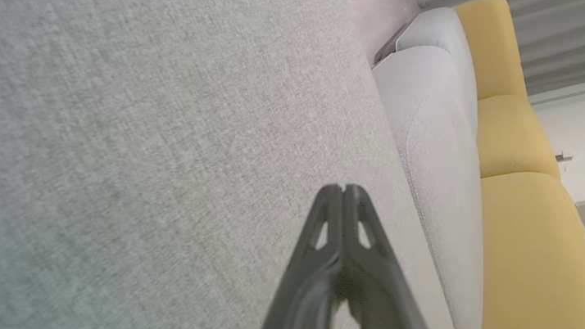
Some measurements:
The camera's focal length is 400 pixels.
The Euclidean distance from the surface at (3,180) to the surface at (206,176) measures 6.6 centimetres.
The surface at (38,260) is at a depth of 10.7 centimetres.
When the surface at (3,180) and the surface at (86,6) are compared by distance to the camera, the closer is the surface at (3,180).
